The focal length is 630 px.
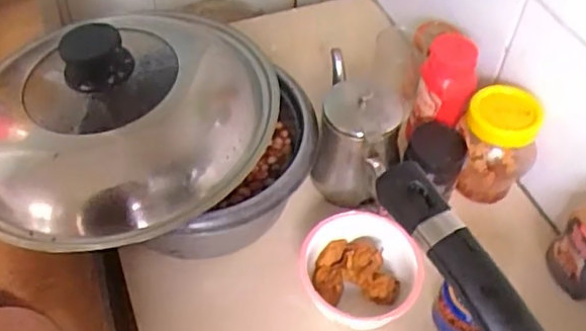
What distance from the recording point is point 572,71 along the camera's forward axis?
25.99 inches

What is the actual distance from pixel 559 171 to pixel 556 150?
25 millimetres

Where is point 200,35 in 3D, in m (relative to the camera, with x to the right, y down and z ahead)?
(-0.112, -0.156, 0.753)

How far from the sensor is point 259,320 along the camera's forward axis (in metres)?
0.66

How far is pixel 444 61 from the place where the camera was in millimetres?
707

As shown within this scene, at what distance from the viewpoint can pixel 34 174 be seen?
2.116ft

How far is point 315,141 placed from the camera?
2.332 ft

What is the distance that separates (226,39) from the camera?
74.4 centimetres

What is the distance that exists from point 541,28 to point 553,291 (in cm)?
30.1

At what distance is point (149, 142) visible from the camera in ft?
2.04

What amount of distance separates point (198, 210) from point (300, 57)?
1.503ft

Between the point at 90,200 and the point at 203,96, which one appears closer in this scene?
the point at 90,200

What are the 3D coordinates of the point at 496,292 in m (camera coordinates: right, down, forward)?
(0.120, 0.075, 0.370)

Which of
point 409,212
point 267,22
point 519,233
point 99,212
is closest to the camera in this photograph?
point 409,212

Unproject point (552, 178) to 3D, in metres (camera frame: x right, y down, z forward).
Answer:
(0.298, 0.015, 0.720)

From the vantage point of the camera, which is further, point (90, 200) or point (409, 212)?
point (90, 200)

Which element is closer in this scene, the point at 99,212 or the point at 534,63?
the point at 99,212

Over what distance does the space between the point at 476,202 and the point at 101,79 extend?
18.18 inches

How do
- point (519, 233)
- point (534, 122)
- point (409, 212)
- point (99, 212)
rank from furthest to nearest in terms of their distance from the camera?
point (519, 233) > point (534, 122) > point (99, 212) > point (409, 212)

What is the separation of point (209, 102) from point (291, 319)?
10.10 inches

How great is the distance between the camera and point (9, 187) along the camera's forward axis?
0.65m

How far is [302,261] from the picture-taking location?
63.5 centimetres

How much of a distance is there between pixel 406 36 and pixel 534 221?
27.1 centimetres
